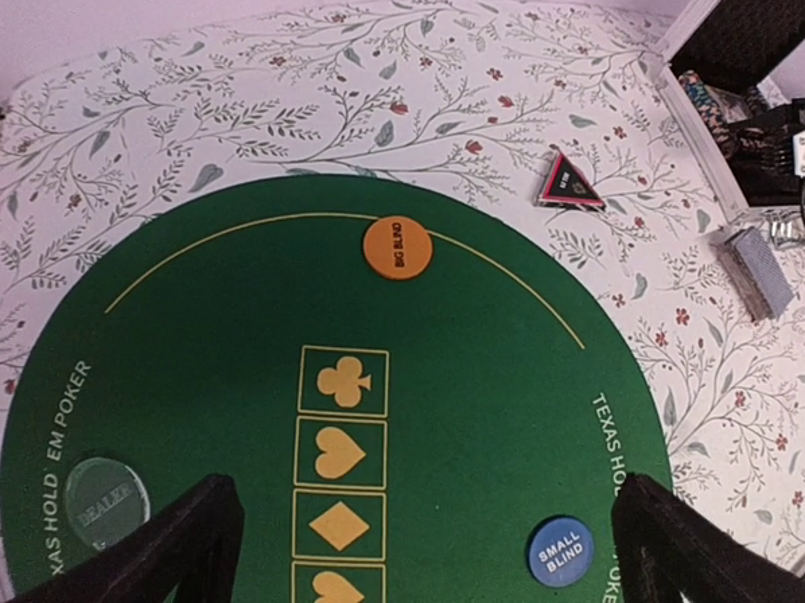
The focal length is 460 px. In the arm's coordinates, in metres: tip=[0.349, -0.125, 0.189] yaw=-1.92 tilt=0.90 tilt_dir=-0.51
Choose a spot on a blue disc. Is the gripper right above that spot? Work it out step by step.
Blue disc: at (560, 545)
Spot straight below the gripper: (368, 486)
Offset right in the image ≈ 0.124 m
Offset up in the image ≈ -0.044 m
Image right, in the arm's axes = (cos(yaw), sin(yaw)) = (cos(-1.92), sin(-1.92)) = (-0.342, -0.940)
Image up, in the arm's axes = (-sin(yaw), cos(yaw)) = (0.940, -0.342)
Move = offset right × image right + offset up × image up = 0.124 × (-0.342, -0.940) + (-0.044) × (0.940, -0.342) = (-0.084, -0.102) m
New position = tip + move = (0.349, -0.125) + (-0.084, -0.102) = (0.265, -0.227) m
Distance to move = √((-0.084)² + (-0.102)²) = 0.132 m
Lined up (within 0.02 m)? 0.132 ≥ 0.02, so no
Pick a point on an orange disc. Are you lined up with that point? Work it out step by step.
Orange disc: at (399, 246)
Spot straight below the gripper: (368, 486)
Offset right in the image ≈ 0.015 m
Offset up in the image ≈ 0.162 m
Image right, in the arm's axes = (cos(yaw), sin(yaw)) = (cos(-1.92), sin(-1.92)) = (-0.342, -0.940)
Image up, in the arm's axes = (-sin(yaw), cos(yaw)) = (0.940, -0.342)
Move = offset right × image right + offset up × image up = 0.015 × (-0.342, -0.940) + 0.162 × (0.940, -0.342) = (0.147, -0.070) m
New position = tip + move = (0.349, -0.125) + (0.147, -0.070) = (0.496, -0.195) m
Distance to move = √(0.147² + (-0.070)²) = 0.163 m
Lined up (within 0.02 m)? 0.163 ≥ 0.02, so no
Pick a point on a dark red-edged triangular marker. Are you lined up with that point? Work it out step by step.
Dark red-edged triangular marker: at (567, 189)
Spot straight below the gripper: (368, 486)
Offset right in the image ≈ 0.153 m
Offset up in the image ≈ 0.228 m
Image right, in the arm's axes = (cos(yaw), sin(yaw)) = (cos(-1.92), sin(-1.92)) = (-0.342, -0.940)
Image up, in the arm's axes = (-sin(yaw), cos(yaw)) = (0.940, -0.342)
Move = offset right × image right + offset up × image up = 0.153 × (-0.342, -0.940) + 0.228 × (0.940, -0.342) = (0.162, -0.222) m
New position = tip + move = (0.349, -0.125) + (0.162, -0.222) = (0.511, -0.347) m
Distance to move = √(0.162² + (-0.222)²) = 0.275 m
Lined up (within 0.02 m)? 0.275 ≥ 0.02, so no
